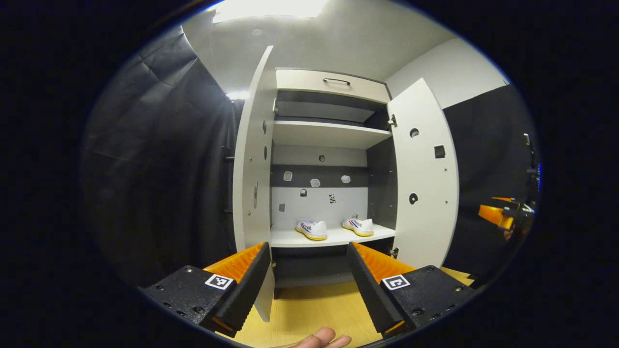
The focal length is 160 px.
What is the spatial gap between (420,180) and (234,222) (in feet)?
1.594

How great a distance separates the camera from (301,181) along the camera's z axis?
0.703 metres

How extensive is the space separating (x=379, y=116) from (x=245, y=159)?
64.6cm

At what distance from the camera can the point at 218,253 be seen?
2.430 ft

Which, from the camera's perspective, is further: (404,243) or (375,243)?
(375,243)

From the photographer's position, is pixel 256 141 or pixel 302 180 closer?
pixel 256 141

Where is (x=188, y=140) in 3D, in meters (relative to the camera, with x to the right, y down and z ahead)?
(-0.574, -0.186, 0.551)

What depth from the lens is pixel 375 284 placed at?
65mm

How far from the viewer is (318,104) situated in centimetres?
60.4

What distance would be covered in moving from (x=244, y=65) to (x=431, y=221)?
139.2 cm

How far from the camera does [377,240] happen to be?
593mm

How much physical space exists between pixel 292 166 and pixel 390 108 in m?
0.524

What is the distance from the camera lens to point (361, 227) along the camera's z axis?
0.471 m

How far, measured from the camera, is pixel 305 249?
0.658 m

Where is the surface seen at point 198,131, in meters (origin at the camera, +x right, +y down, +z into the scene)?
(-0.580, -0.261, 0.621)

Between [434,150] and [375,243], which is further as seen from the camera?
[375,243]

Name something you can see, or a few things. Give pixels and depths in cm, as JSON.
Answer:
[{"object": "white shelf", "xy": [333, 238], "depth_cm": 47.5}, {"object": "cabinet", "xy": [333, 82], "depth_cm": 51.6}]

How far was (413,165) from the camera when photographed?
0.417m
